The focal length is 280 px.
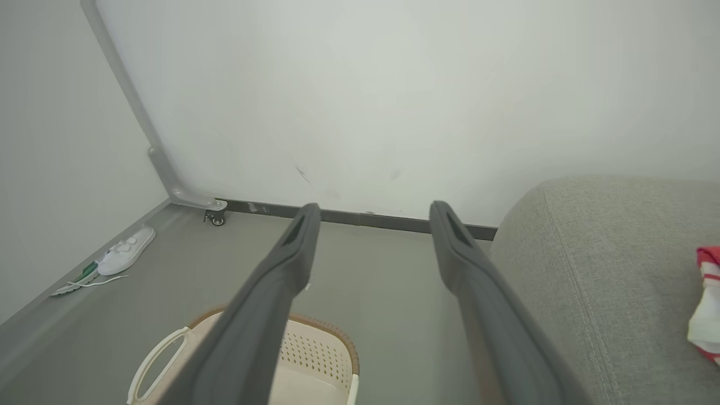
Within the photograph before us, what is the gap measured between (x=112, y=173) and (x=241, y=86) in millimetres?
420

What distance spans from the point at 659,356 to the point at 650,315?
0.032m

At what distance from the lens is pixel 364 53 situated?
21.04 inches

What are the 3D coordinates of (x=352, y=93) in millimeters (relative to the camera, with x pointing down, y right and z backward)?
(-228, -16, -590)

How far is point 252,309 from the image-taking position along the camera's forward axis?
0.223ft

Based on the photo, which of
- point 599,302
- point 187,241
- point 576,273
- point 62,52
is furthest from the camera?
point 187,241

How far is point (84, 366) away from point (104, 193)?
1.317 feet

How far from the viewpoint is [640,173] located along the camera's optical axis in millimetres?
533

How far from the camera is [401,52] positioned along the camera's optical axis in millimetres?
516

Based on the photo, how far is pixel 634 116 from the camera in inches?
18.72

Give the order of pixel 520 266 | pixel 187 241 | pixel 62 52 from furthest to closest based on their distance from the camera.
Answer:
pixel 187 241, pixel 62 52, pixel 520 266

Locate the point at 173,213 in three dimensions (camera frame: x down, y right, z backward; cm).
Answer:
(4.6, -63.5, -93.3)

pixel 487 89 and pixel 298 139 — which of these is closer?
pixel 487 89

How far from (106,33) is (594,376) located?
106.0cm

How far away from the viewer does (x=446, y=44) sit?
0.487 m

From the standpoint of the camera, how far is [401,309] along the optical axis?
0.600 m

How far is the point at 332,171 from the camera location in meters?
0.730

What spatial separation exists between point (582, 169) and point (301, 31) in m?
0.631

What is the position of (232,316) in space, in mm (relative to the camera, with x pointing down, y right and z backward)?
(28, -31, -66)

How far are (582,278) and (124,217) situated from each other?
98.1cm

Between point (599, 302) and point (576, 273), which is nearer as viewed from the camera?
point (599, 302)

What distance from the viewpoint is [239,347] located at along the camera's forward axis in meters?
0.060
